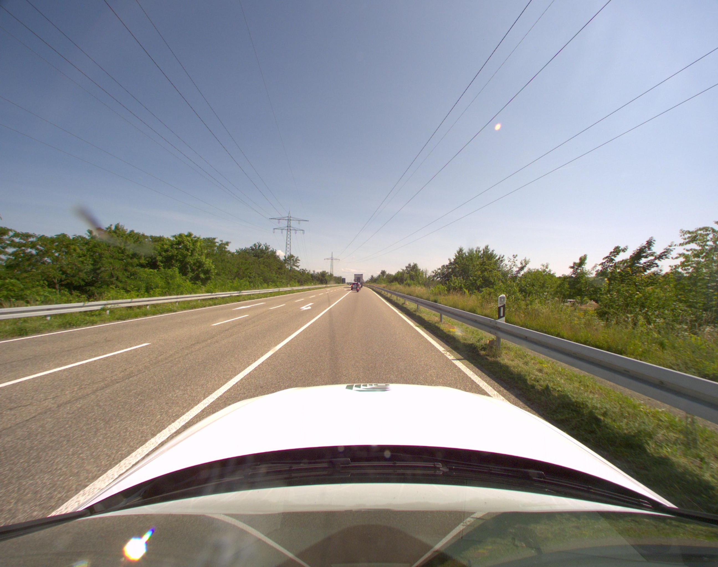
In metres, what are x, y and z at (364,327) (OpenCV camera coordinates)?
(0.02, 1.50, 9.03)

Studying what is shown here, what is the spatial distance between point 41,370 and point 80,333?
14.8 feet

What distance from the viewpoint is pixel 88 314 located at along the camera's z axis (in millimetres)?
11657

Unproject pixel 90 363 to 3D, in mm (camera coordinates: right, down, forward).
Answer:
(-5205, 1541, 5119)

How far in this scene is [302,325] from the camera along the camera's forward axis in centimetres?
947

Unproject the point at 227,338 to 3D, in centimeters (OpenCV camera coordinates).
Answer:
(-374, 153, 733)

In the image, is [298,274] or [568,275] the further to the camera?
[298,274]

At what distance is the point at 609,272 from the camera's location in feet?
53.8

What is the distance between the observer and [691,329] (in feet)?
19.8

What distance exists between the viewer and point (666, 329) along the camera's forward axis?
6978 millimetres

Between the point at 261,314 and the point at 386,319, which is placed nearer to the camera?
the point at 386,319

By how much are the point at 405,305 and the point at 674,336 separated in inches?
432

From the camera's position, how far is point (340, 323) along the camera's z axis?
32.7ft

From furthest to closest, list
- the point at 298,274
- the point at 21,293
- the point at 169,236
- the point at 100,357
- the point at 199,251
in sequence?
the point at 298,274, the point at 199,251, the point at 169,236, the point at 21,293, the point at 100,357

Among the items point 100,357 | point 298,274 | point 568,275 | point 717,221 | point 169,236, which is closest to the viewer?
point 100,357

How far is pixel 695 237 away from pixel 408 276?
53908mm

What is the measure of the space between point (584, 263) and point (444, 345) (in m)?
20.0

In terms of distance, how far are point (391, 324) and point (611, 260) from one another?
16634 millimetres

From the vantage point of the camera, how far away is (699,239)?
10.9 m

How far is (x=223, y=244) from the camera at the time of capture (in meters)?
38.4

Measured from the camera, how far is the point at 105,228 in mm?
23895

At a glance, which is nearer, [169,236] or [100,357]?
[100,357]

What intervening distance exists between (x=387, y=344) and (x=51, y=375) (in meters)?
6.18
